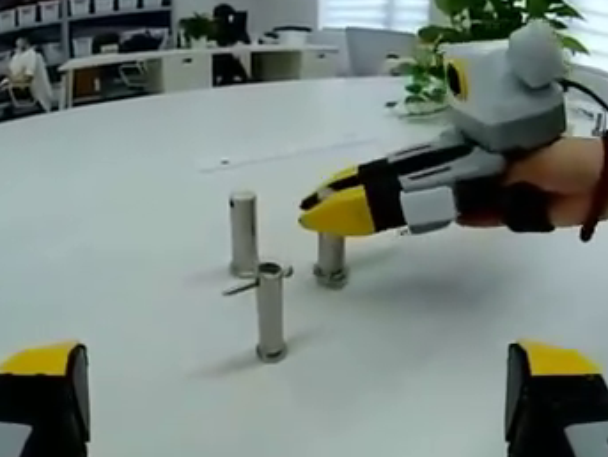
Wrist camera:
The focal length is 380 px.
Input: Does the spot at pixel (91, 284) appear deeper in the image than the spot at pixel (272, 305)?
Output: yes
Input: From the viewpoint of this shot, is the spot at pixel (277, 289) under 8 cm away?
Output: no
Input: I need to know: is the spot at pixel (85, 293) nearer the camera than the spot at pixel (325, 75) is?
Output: yes
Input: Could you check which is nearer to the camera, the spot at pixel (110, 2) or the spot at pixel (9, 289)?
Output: the spot at pixel (9, 289)
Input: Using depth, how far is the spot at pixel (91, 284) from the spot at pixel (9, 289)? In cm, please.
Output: around 7.7 cm
